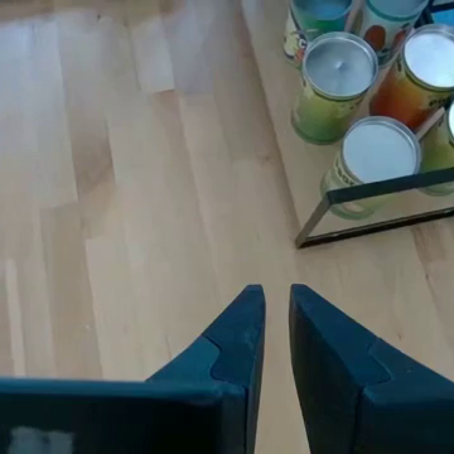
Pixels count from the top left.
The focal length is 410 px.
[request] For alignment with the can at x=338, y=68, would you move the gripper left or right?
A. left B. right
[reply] B.
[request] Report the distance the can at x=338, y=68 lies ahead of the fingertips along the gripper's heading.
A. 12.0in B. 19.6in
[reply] A.
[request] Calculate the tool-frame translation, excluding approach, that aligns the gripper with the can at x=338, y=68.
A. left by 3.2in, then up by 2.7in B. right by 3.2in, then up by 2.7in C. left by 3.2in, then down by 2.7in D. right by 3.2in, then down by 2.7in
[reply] B.
